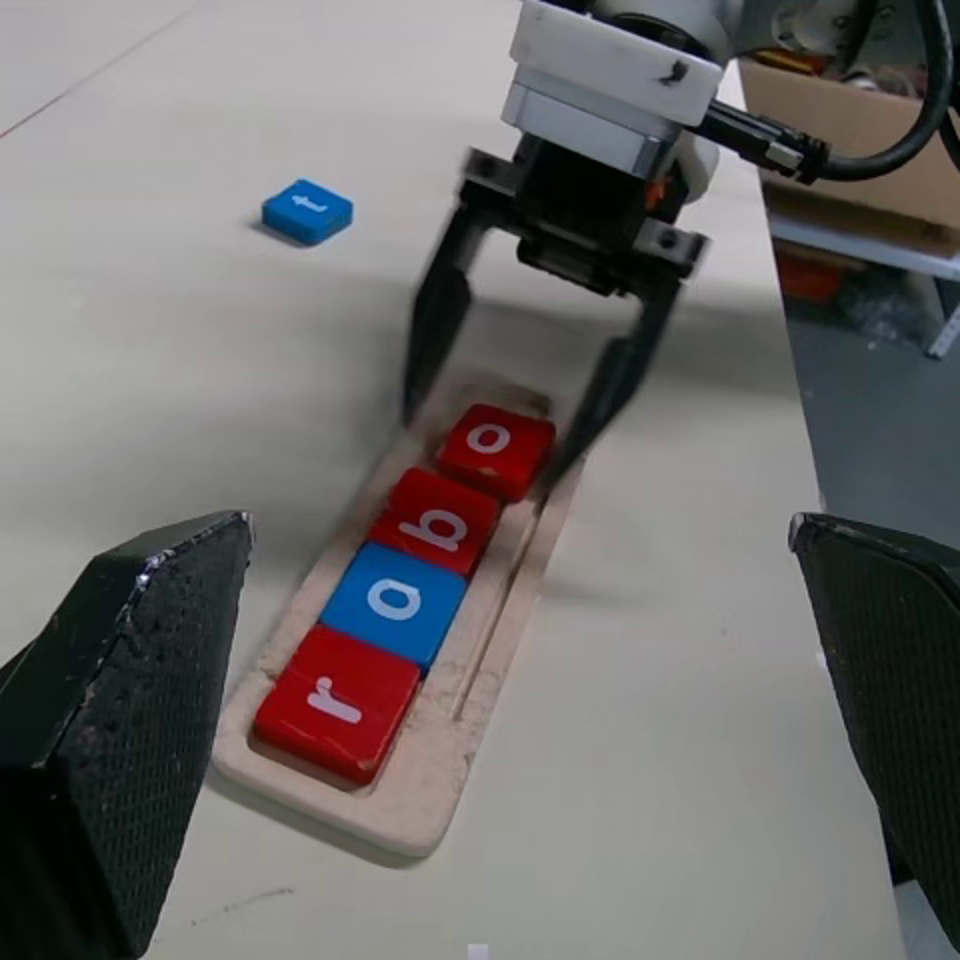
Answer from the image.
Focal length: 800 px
To grasp the blue block at 397,601, the gripper must open about 1.3 in.
The red block at 339,701 is approximately 1.3 in in width.
